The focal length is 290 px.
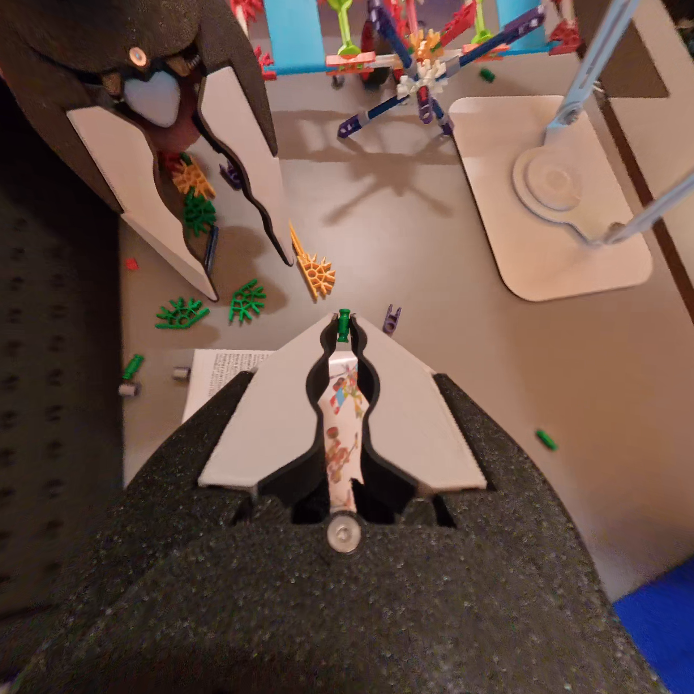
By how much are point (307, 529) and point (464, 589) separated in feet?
0.09

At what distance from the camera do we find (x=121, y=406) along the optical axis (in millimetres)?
196

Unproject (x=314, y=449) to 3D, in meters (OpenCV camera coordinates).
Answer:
(-0.008, 0.025, 0.070)

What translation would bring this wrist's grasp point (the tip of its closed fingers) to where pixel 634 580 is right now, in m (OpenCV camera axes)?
(0.216, 0.191, 0.067)

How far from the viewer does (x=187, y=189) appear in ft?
0.77

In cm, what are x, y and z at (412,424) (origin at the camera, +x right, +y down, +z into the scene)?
(1.7, 2.0, 7.7)

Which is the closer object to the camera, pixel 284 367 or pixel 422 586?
pixel 422 586

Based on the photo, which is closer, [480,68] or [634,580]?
[634,580]

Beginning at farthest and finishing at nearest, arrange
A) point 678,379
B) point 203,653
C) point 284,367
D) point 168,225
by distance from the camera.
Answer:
point 678,379
point 168,225
point 284,367
point 203,653

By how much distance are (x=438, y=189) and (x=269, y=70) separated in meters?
0.17

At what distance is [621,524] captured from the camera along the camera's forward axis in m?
0.23

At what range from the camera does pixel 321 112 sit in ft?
0.91

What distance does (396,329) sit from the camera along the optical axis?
23.9 cm

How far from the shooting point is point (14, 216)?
7.71 inches

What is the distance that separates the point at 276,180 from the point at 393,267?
11.8 centimetres

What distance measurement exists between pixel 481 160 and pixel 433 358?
0.686ft

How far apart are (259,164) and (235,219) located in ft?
0.28

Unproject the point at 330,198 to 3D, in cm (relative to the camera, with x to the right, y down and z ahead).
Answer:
(-1.5, -13.2, 25.8)

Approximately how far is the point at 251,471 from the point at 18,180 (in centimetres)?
28.6

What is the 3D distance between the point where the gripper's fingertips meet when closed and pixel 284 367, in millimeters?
63

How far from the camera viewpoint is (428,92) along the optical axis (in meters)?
0.22

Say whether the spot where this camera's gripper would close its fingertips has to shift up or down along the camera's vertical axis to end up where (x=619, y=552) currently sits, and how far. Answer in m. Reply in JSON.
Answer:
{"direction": "down", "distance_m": 0.172}

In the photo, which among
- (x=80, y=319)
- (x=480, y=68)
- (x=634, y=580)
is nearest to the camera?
(x=80, y=319)

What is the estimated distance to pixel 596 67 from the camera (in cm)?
25.4

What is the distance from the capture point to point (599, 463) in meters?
0.24

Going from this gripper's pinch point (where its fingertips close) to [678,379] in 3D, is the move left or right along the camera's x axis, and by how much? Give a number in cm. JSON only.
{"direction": "right", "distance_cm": 30.1}

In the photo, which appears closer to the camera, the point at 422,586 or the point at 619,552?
the point at 422,586
